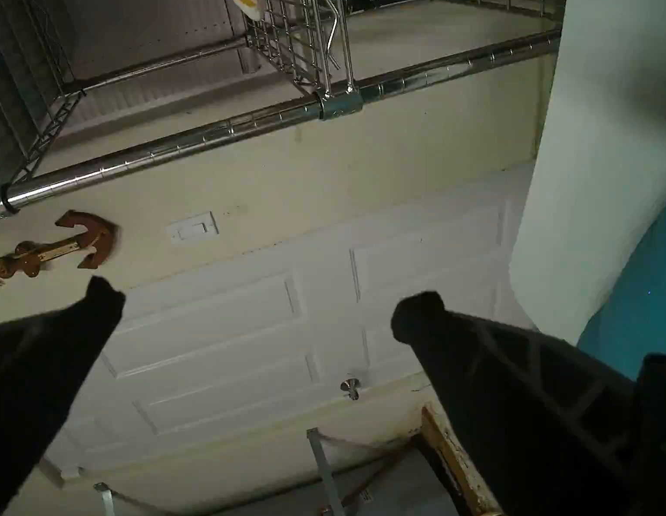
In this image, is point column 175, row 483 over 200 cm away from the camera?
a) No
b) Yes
a) No
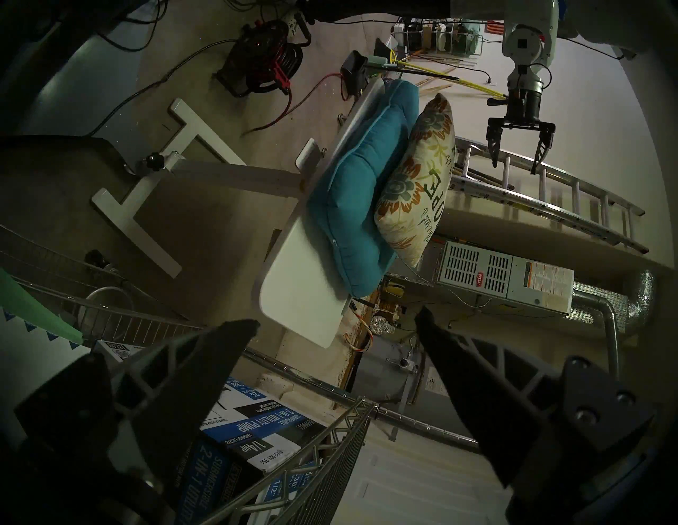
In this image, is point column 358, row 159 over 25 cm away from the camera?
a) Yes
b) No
a) Yes
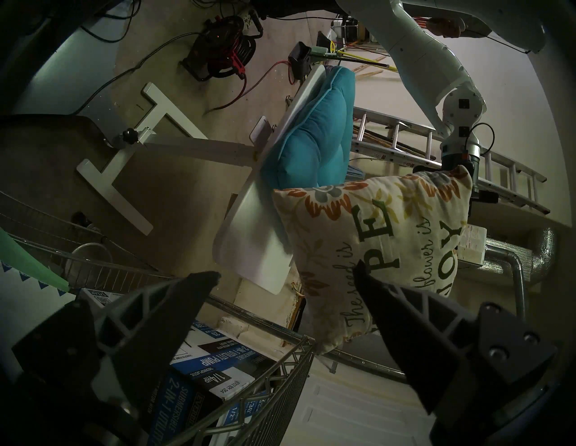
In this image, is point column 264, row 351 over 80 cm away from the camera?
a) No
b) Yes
b) Yes
